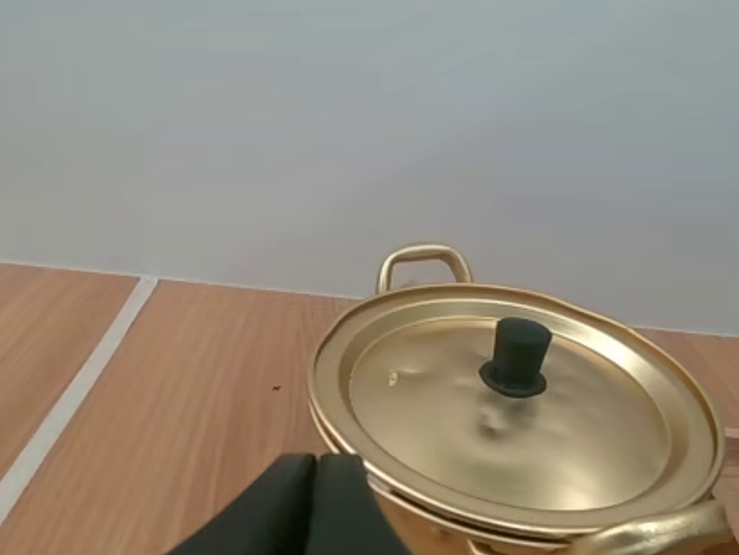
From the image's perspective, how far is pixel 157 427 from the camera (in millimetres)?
359

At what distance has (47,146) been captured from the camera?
1.508 ft

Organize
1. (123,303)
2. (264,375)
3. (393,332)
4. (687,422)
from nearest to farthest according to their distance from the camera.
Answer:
(687,422) < (393,332) < (264,375) < (123,303)

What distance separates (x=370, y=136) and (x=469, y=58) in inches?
3.01

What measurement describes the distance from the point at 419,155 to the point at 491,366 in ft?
0.654

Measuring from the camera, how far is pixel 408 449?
0.251 m

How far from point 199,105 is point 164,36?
0.043 metres

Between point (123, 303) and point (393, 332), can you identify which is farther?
point (123, 303)

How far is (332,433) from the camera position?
25.2 cm

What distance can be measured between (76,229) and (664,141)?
39.2cm

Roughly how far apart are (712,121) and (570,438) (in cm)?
27.0

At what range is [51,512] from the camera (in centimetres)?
30.2

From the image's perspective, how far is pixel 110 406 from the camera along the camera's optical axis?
37.1 centimetres

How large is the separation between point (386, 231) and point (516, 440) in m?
0.242

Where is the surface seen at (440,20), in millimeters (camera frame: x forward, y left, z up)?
(413, -42, 149)

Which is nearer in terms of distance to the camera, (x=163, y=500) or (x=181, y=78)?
(x=163, y=500)

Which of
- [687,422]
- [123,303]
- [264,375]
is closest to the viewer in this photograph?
[687,422]

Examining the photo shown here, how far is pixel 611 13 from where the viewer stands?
407 mm

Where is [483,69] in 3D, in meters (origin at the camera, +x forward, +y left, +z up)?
(0.425, -0.069, 0.125)

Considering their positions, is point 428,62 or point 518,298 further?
point 428,62

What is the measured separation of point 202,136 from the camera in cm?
45.2

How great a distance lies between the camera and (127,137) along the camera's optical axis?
0.455 metres

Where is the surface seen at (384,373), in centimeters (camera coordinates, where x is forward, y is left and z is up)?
(29.2, -0.6, -4.0)
